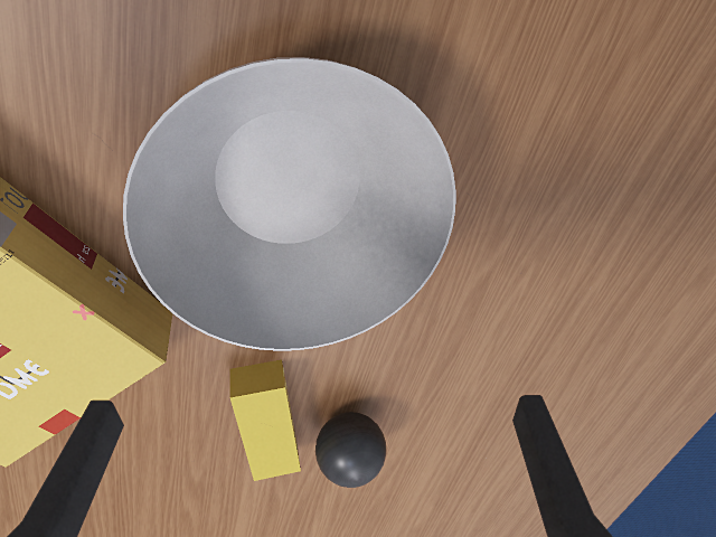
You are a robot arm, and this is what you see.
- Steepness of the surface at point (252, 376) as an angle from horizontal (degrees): 90
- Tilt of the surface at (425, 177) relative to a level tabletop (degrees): 61
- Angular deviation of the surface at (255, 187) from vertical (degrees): 90
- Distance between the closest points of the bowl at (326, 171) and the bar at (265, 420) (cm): 5.3
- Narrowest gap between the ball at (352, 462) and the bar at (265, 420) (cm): 1.0
